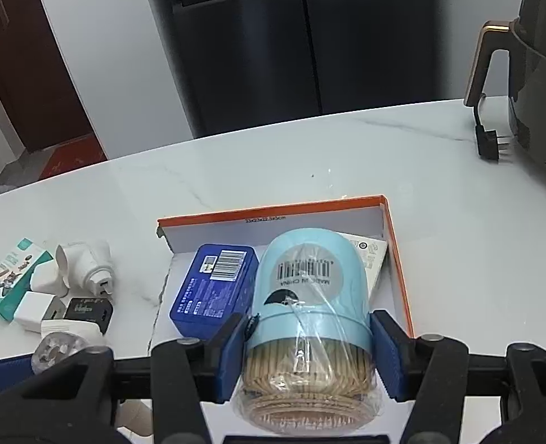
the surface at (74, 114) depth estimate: 227.0 cm
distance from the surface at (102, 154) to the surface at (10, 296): 190.3 cm
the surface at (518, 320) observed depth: 30.9 cm
